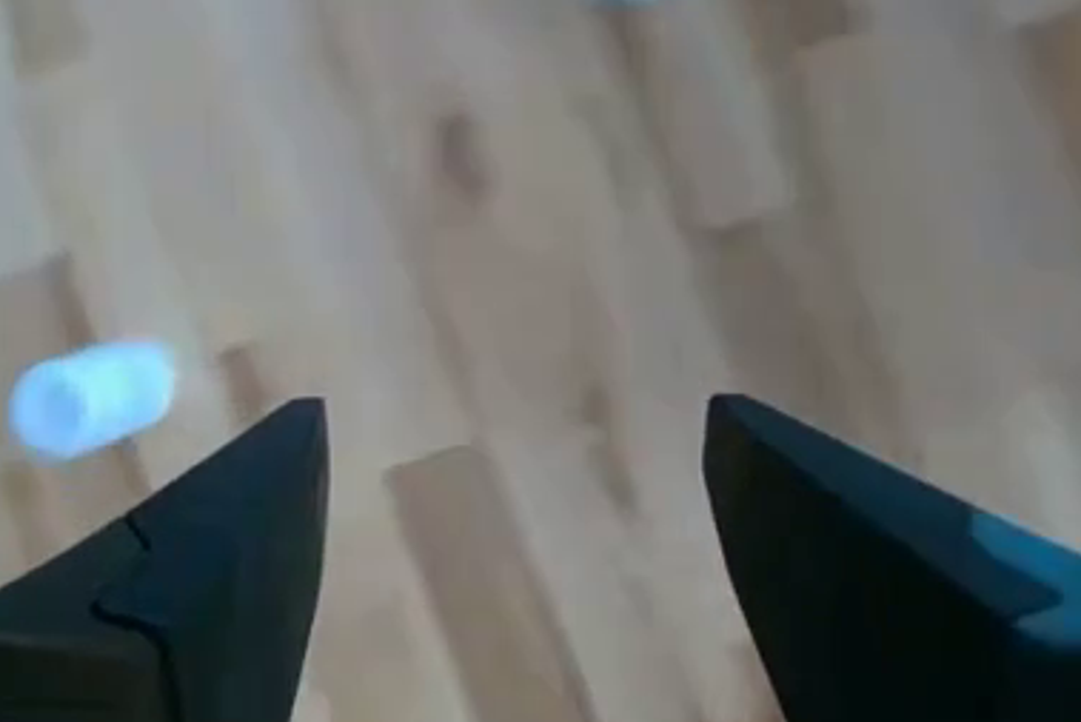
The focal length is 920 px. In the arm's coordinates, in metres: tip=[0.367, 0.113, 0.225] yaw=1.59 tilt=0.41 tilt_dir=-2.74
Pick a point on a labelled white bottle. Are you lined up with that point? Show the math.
Labelled white bottle: at (92, 398)
Where the gripper would land: (572, 337)
Gap right in the picture ≈ -0.151 m
Gap up in the picture ≈ -0.017 m
Picture right, in the arm's axes = (cos(yaw), sin(yaw)) = (cos(1.59), sin(1.59)) = (-0.019, 1.000)
Picture up, in the arm's axes = (-sin(yaw), cos(yaw)) = (-1.000, -0.019)
Move = gap right * picture right + gap up * picture up = -0.151 * (-0.019, 1.000) + (-0.017) * (-1.000, -0.019) = (0.020, -0.151) m
Goal = tip + move = (0.367, 0.113) + (0.020, -0.151) = (0.387, -0.038) m
Length of the move = sqrt(0.020^2 + (-0.151)^2) = 0.152 m
Lined up (within 0.02 m)? 0.152 >= 0.02, so no
